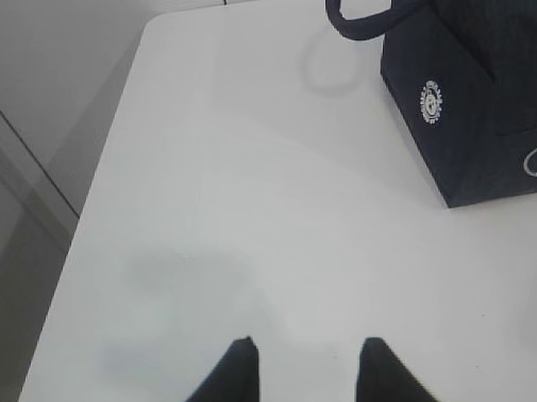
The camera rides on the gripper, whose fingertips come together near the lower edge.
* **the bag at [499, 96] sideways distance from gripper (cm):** right by 12.9
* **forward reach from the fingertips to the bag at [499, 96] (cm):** 26.0
